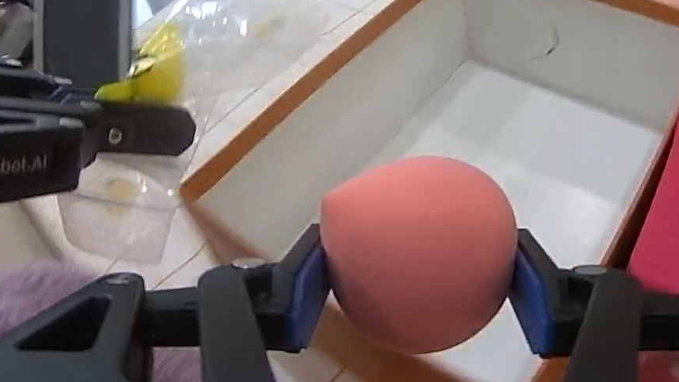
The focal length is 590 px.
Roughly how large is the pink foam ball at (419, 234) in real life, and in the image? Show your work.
Physical span: about 4.2 cm
Opposite edges: (401, 160), (447, 348)
Span in the image = sqrt((447 - 401)^2 + (348 - 160)^2) = 194 px
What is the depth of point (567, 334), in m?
0.09
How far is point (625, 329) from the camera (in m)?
0.07
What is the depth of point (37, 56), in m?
0.50
